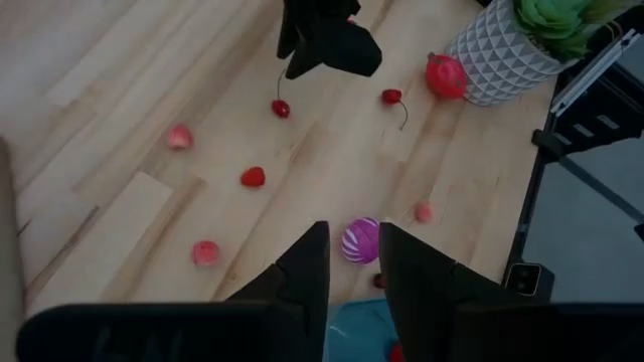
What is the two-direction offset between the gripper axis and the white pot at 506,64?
right 22.8cm / up 5.8cm
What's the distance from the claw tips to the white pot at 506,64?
approx. 42.7cm
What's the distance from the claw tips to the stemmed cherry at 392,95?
approx. 37.9cm
